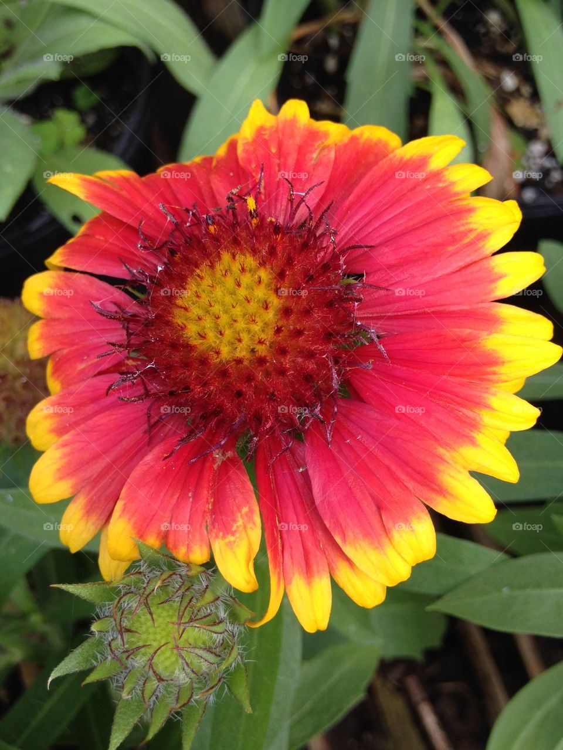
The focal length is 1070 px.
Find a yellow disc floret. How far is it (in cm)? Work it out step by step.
Pixel: (229, 308)
Opposite edges: (214, 357), (246, 253)
Span in pixels = √((246 - 214)² + (357 - 253)²) = 109 px
True span ≈ 1.6 cm
Depth = focal length × true span / span in pixels = 1070 × 1.6 / 109 = 15.7 cm
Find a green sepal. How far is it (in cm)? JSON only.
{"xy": [90, 591], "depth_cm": 14.5}
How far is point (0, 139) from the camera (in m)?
0.208
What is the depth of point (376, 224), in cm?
15.8
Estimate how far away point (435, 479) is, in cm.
14.4
